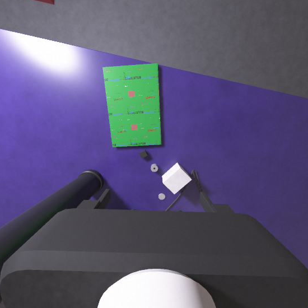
Query: In this image, is pixel x=9, y=74 over 30 centimetres away from the camera? True or false?
Result: True.
Query: How far away does the gear at x=153, y=169 sit from the point where this was shot (cm)?
Result: 43.0 centimetres.
Query: Compute the depth of the block at x=176, y=178 in camera coordinates. In cm, please.
Result: 38.5 centimetres.
Query: Checking: how far is pixel x=279, y=37 from my camera right now (cm)?
Result: 109.6 centimetres.
Query: Need to know the nearer one: the coin at x=161, y=196 or the book at x=133, y=104.
Result: The book.
Query: Is it more than 4 centimetres from the camera to pixel x=87, y=300? True or false?
Result: True.
Query: what depth is pixel x=213, y=0 at
In cm, please.
Result: 105.5 centimetres.
